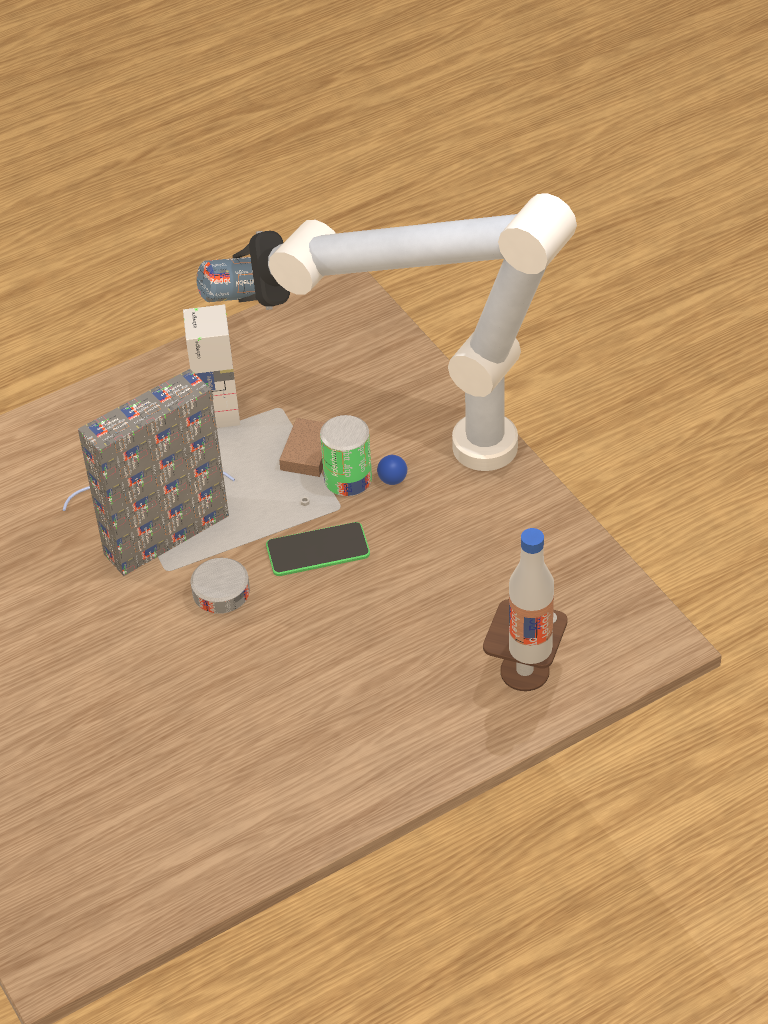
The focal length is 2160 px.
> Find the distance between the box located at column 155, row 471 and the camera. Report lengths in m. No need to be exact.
Approximately 3.1 m.
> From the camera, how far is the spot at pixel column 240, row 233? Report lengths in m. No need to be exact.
Approximately 4.9 m.
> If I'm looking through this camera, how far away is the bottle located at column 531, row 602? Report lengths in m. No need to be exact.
Approximately 2.9 m.
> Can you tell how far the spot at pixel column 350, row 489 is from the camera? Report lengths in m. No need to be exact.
Approximately 3.3 m.
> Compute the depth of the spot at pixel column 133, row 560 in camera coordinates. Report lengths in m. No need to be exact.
Approximately 3.2 m.
